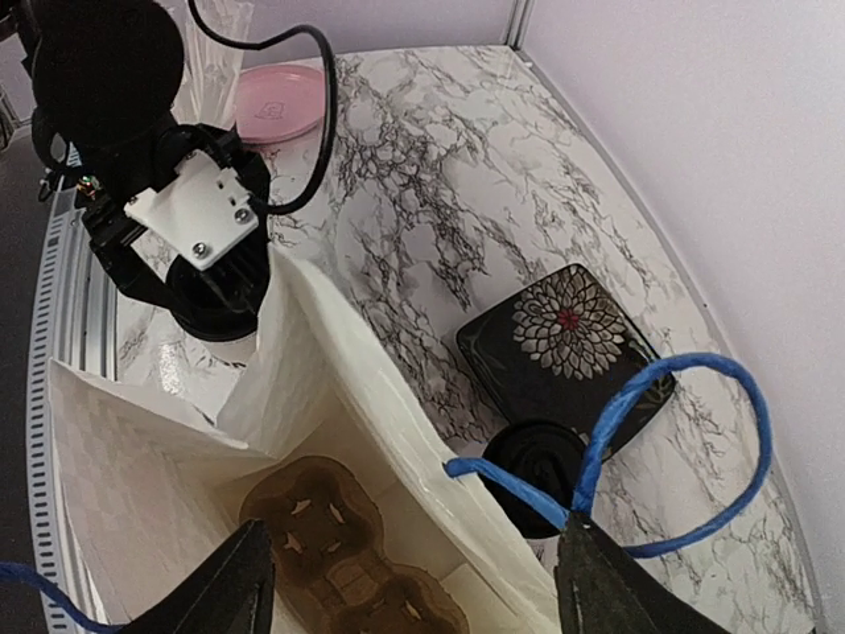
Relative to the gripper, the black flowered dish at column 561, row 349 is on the right.
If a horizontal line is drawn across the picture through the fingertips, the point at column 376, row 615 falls below it.
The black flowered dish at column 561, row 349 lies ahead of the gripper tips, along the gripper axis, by 34.1 centimeters.
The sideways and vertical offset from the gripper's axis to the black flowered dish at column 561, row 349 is 16.0 centimeters right and 15.1 centimeters down.
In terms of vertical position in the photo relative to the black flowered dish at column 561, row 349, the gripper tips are further down.
